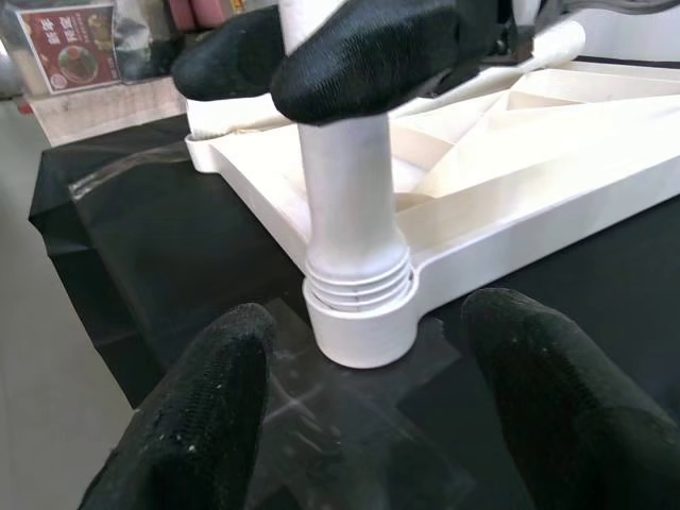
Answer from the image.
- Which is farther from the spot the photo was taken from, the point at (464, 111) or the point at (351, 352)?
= point at (464, 111)
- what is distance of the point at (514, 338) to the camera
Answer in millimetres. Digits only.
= 78
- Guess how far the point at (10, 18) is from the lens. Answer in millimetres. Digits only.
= 967
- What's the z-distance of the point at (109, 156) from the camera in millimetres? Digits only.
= 522
